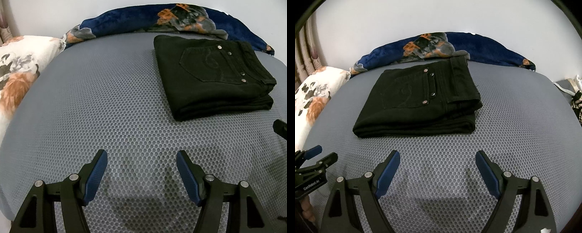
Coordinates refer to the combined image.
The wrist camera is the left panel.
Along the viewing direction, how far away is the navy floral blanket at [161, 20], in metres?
0.366 metres
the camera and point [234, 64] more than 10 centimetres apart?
yes
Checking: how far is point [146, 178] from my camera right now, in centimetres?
14.4 centimetres
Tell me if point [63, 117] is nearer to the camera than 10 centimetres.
no
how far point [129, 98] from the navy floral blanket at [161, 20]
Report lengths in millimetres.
357 millimetres
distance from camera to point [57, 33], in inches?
18.2 inches
